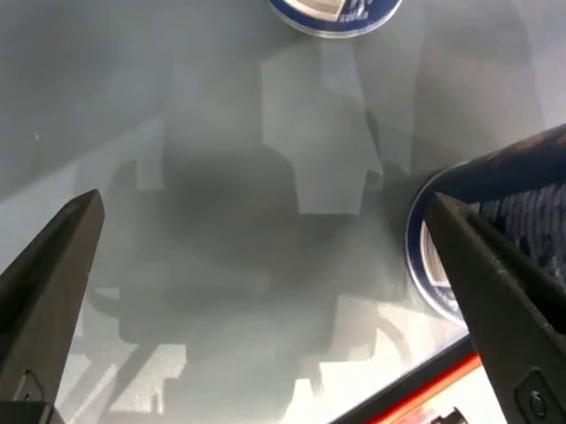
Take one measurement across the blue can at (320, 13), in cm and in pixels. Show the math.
True size ~ 4.6 cm
Edges: (277, 13), (394, 13)
Apparent size = 394 - 277 = 117 px
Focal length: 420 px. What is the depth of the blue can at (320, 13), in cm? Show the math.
Distance = focal length * true size / apparent size = 420 * 4.6 / 117 = 16.5 cm
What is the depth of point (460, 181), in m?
0.139
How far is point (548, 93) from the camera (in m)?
0.170
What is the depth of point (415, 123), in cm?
16.7
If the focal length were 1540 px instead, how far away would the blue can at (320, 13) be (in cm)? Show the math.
Distance = focal length * true size / apparent size = 1540 * 4.6 / 117 = 60.5 cm
